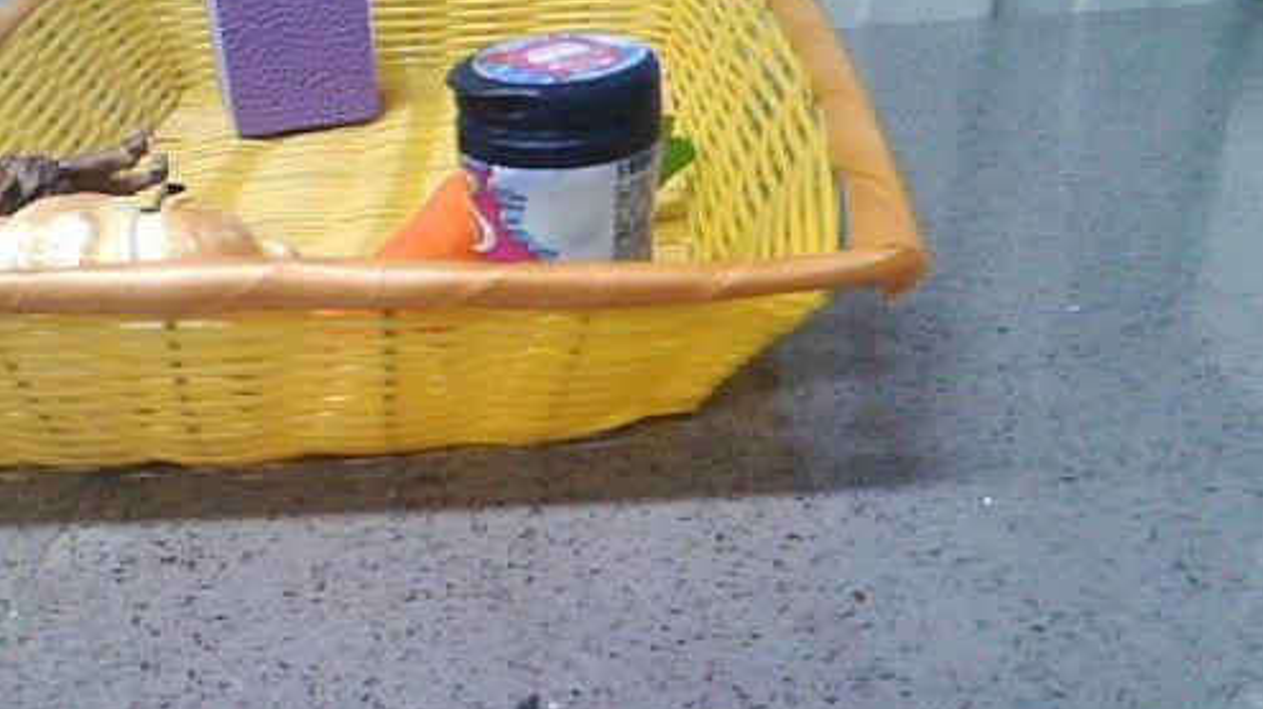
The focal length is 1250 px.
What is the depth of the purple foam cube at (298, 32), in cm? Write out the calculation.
Real size ≈ 6.2 cm
Edges: (214, 45), (368, 23)
Apparent size = √((368 − 214)² + (45 − 23)²) = 156 px
Depth = focal length × real size ÷ apparent size = 1250 × 6.2 ÷ 156 = 49.7 cm
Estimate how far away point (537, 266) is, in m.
0.249
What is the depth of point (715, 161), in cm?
40.9
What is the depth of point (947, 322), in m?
0.358
